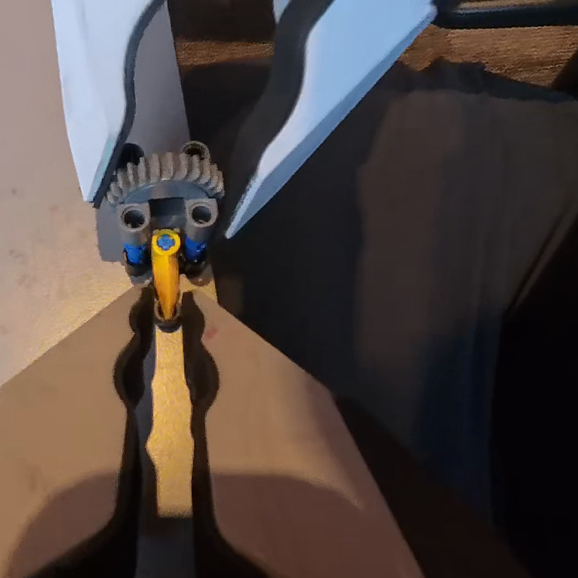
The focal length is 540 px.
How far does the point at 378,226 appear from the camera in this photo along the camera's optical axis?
0.893ft

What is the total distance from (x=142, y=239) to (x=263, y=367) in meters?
0.05

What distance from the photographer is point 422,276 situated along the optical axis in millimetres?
269

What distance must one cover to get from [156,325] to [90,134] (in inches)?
2.13

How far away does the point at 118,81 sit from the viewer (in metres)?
0.11

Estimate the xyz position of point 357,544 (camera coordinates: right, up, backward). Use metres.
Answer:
(0.009, -0.033, -0.071)

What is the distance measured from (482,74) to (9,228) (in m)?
0.28

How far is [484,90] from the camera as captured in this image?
1.062ft

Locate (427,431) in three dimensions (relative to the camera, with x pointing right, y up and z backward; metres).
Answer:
(0.057, -0.063, -0.249)

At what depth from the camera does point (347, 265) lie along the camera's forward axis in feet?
0.86

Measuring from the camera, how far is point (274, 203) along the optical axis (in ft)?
0.87

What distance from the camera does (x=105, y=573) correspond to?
6.4cm

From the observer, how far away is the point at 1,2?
0.17 metres

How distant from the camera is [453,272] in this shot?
0.895 feet

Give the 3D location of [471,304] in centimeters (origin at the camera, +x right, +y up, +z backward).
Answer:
(7.8, -0.9, -26.9)
